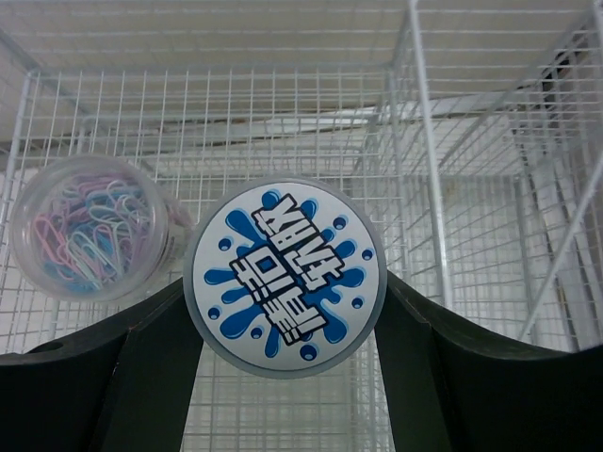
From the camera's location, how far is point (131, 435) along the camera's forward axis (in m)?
0.081

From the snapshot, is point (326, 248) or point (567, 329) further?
point (567, 329)

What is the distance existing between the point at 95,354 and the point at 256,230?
0.184ft

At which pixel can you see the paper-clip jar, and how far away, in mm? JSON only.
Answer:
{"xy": [89, 227], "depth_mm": 148}

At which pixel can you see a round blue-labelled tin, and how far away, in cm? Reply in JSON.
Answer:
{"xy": [286, 272], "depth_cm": 11.3}

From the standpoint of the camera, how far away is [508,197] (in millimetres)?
409

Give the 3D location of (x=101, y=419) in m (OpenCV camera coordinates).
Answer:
(-0.038, 0.036, 0.069)

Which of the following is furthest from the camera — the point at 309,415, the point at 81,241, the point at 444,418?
the point at 309,415

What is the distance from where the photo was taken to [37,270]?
147mm

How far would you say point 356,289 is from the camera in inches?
4.46

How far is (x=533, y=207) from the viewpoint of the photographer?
0.405m

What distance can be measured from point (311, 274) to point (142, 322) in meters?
0.048

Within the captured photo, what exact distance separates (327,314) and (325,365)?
1.5cm

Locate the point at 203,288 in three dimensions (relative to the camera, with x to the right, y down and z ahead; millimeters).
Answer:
(-30, 18, 112)

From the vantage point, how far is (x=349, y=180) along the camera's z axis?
1.346ft

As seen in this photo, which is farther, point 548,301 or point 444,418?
point 548,301

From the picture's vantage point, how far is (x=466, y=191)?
16.22 inches

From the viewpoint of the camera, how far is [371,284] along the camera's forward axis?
0.372ft

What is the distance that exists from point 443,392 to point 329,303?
4.6 centimetres
